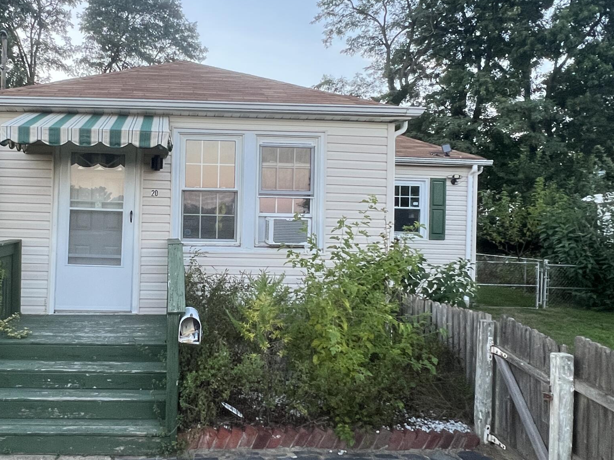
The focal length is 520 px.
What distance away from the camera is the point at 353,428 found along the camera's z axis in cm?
420

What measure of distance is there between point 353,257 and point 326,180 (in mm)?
2149

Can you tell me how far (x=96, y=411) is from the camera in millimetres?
3842

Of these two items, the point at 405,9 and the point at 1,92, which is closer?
the point at 1,92

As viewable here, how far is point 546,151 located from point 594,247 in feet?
34.0

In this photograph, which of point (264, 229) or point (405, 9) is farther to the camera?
point (405, 9)

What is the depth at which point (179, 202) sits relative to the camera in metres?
6.03

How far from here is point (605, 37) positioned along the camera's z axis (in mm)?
25139

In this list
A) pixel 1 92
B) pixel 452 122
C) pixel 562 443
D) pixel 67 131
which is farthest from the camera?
pixel 452 122

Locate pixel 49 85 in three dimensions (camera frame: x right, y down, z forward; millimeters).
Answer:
(-3373, -1899, 6239)

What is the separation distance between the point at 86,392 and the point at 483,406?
3133 millimetres

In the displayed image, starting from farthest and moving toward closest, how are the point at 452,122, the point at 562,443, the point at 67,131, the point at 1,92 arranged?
the point at 452,122
the point at 1,92
the point at 67,131
the point at 562,443

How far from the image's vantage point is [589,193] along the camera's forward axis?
1523 centimetres

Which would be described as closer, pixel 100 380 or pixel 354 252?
pixel 100 380

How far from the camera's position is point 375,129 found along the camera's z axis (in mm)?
6667

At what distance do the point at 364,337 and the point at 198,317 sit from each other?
4.20 feet

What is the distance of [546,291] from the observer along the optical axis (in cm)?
1257

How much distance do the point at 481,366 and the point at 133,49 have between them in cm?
2513

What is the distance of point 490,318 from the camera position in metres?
4.62

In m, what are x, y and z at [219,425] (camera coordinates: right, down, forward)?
(-0.70, 1.50, 3.98)

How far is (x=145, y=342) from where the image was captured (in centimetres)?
456

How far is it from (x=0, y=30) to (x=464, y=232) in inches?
850

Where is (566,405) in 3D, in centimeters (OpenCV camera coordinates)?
(147, 103, 352)
